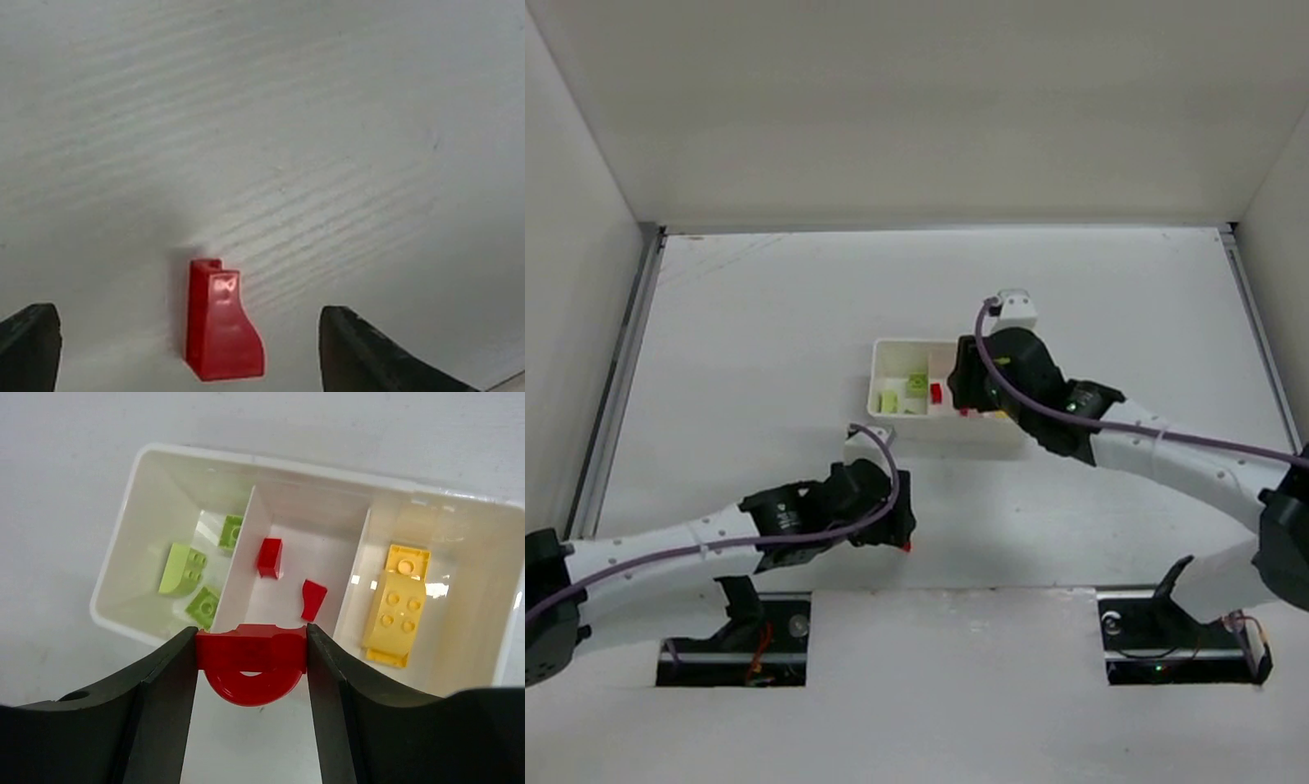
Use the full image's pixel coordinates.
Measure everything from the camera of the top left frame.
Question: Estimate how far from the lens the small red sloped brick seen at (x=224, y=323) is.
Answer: 0.187 metres

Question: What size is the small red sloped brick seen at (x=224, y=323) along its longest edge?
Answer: 0.032 metres

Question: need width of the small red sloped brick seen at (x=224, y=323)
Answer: 0.019 metres

